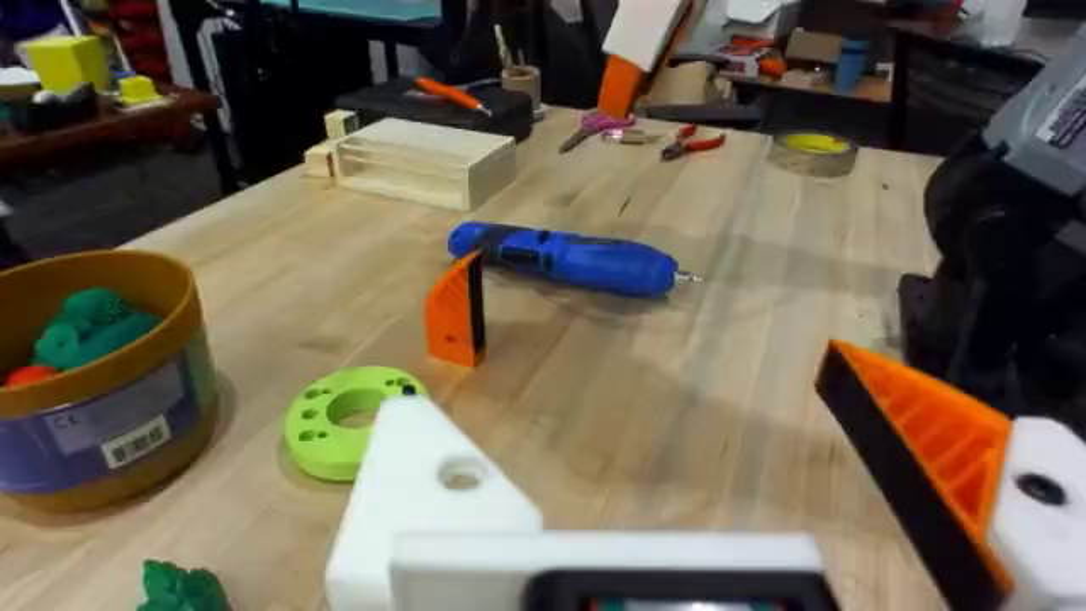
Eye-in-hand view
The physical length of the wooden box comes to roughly 8.4 inches.
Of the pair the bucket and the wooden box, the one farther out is the wooden box.
